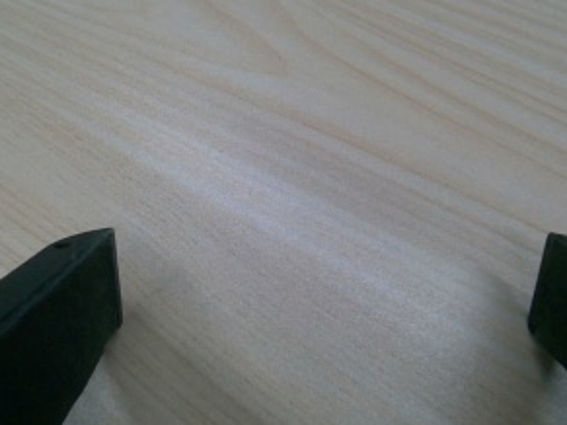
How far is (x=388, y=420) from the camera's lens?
3.45 inches

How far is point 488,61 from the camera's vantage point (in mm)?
134

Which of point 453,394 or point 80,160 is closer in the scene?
point 453,394

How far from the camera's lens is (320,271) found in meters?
0.102

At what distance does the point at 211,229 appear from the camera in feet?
0.351

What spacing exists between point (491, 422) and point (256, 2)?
14.0cm

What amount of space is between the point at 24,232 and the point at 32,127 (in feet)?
0.112

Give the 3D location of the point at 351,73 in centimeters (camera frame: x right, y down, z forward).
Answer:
(2.1, -4.3, 13.1)

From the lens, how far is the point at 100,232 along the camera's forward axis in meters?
0.075

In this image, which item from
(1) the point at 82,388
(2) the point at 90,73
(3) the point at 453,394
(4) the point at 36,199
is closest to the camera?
(1) the point at 82,388

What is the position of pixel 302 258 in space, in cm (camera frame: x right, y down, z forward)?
(0.5, 1.1, 10.4)

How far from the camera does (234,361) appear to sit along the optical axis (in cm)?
9.3

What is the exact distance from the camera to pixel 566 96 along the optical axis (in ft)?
0.419

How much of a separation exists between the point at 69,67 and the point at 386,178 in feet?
0.339

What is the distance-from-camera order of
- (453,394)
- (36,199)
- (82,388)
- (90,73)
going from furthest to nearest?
(90,73), (36,199), (453,394), (82,388)

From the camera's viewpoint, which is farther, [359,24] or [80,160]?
[359,24]

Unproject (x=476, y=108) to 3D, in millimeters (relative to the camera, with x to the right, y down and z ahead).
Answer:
(57, -31, 126)

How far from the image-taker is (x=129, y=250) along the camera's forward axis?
104 mm

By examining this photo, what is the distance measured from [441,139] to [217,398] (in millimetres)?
90

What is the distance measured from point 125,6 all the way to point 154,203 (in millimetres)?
80

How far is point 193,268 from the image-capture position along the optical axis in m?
0.102

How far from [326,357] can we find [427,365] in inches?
0.87

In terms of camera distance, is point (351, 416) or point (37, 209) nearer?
point (351, 416)
